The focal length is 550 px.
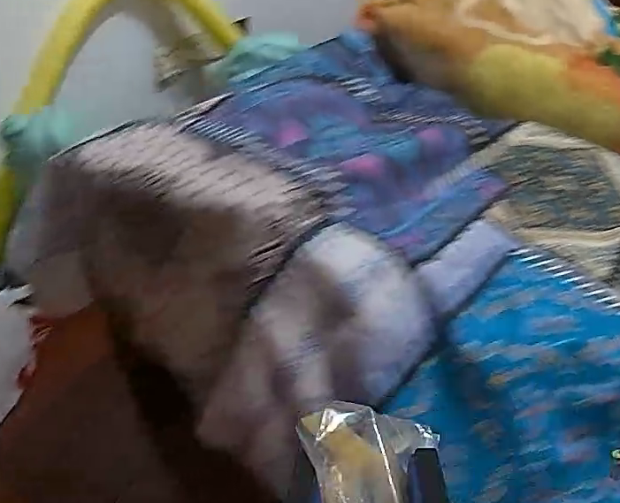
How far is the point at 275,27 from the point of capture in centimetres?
149.6

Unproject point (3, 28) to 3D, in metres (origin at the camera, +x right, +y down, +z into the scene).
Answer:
(-0.574, -0.432, 0.838)

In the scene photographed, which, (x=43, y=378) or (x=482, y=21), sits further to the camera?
(x=43, y=378)

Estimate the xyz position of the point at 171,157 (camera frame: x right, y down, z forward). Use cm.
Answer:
(-11.7, -8.0, 44.4)

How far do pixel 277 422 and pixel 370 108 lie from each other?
345 millimetres

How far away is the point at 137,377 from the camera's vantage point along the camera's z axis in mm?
680

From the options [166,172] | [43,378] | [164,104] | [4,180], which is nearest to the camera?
[166,172]

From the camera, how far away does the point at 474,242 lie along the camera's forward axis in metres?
0.42

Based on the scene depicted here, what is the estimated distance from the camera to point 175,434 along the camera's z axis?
0.79 meters

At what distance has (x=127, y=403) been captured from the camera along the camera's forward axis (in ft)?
2.73

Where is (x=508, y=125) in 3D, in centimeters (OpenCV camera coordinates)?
(22.0, -14.8, 57.9)

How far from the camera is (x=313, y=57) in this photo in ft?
2.28

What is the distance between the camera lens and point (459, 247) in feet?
1.36

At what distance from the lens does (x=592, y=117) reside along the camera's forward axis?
1.952ft

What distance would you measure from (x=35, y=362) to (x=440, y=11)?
2.906 ft

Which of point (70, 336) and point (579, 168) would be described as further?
point (70, 336)

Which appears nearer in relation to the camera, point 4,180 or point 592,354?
point 592,354

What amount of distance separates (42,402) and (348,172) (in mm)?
704

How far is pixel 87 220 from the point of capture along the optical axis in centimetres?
47.6

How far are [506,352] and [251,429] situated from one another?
0.634 feet

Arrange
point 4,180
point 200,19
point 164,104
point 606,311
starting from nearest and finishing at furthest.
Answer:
point 606,311 < point 4,180 < point 200,19 < point 164,104

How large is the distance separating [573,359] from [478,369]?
0.07m

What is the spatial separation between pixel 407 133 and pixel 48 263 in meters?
0.39
